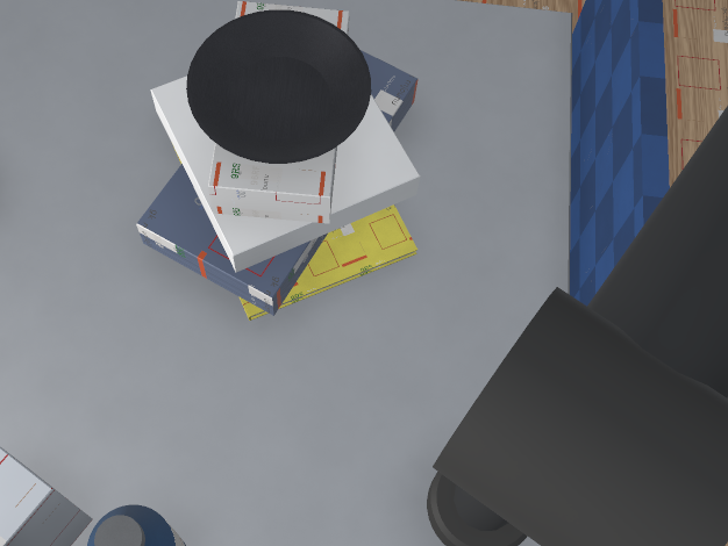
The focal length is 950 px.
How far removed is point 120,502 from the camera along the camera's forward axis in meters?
0.750

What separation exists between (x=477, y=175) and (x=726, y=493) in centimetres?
66.8

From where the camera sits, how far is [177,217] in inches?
31.41

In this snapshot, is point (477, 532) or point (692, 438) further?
point (477, 532)

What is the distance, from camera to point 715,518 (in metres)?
0.232

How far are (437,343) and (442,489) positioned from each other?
13.7 centimetres

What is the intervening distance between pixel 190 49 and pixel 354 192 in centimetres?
26.8

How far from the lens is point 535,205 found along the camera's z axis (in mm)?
876

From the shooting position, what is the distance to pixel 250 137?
2.403 feet

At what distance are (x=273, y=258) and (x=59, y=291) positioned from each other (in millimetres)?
193

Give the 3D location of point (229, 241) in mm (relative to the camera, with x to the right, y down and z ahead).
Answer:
(-107, -25, 754)

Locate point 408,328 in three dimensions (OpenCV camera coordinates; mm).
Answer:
(39, 48, 821)

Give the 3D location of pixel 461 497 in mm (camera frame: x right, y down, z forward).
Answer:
(72, 166, 699)

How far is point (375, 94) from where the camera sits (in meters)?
0.857

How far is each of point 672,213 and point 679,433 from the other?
90 millimetres

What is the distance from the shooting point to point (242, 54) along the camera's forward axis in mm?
760

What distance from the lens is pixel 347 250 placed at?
0.837 meters

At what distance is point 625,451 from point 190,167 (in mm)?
595

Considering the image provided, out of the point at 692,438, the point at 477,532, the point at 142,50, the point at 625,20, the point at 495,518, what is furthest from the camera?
the point at 142,50

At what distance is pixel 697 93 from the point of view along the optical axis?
199.0 cm

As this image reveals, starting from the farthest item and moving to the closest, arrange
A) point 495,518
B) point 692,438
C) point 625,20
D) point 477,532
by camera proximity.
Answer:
point 625,20 → point 477,532 → point 495,518 → point 692,438

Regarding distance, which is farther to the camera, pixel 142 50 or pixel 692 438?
pixel 142 50

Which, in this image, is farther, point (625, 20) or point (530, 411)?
point (625, 20)
